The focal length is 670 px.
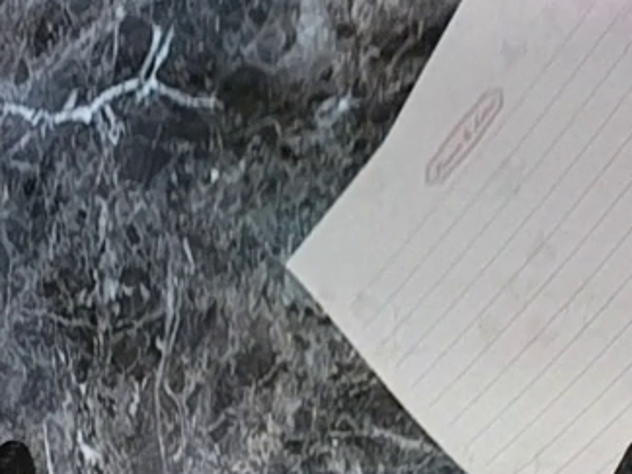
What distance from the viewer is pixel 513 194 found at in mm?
182

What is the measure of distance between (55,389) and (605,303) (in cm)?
25.3

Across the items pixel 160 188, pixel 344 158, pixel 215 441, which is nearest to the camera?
pixel 344 158

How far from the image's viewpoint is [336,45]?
219mm

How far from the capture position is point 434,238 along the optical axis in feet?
0.64

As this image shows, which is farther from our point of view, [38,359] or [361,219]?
[38,359]

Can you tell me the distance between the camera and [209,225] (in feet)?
0.82

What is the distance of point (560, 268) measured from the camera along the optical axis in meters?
0.17

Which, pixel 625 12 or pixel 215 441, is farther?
pixel 215 441

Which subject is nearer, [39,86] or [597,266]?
[597,266]

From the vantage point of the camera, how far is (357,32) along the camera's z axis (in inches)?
8.43

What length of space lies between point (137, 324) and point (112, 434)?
0.178 ft

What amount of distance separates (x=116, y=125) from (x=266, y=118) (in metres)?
0.09

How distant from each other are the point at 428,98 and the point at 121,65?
0.508ft

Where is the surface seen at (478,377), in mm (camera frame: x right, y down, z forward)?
(46, 41, 184)

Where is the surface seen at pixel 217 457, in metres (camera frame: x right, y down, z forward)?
(-0.037, 0.084, 0.244)

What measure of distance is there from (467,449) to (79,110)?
0.759 feet

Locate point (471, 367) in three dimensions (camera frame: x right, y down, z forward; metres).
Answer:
(0.044, 0.038, 0.186)

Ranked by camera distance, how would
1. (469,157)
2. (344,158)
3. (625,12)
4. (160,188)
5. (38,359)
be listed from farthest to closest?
(38,359) → (160,188) → (344,158) → (469,157) → (625,12)

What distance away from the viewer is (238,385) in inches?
9.37

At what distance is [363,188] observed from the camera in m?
0.21

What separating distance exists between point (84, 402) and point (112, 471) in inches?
1.35

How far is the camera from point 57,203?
0.31 m
